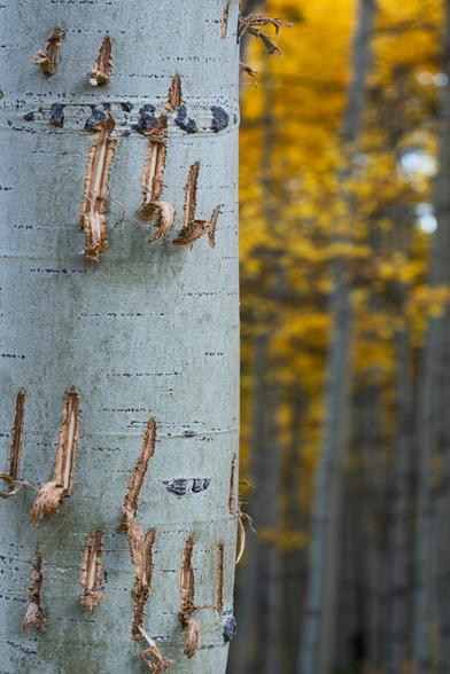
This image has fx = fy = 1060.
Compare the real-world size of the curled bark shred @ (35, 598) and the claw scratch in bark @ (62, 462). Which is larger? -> Probably the claw scratch in bark.
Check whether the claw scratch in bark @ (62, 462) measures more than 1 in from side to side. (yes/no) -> No
